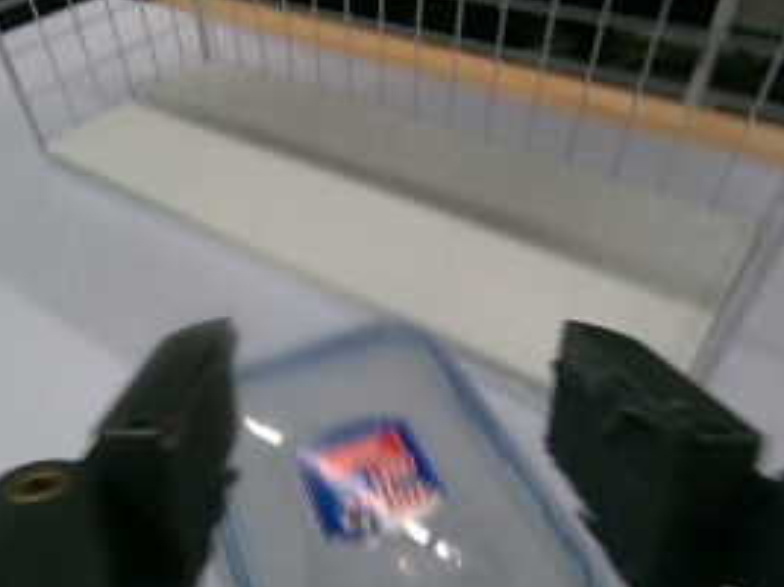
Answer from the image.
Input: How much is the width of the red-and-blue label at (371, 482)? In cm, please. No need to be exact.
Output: About 4 centimetres across.
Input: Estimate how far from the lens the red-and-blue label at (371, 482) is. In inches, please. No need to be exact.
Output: It's roughly 7 inches from the lens.
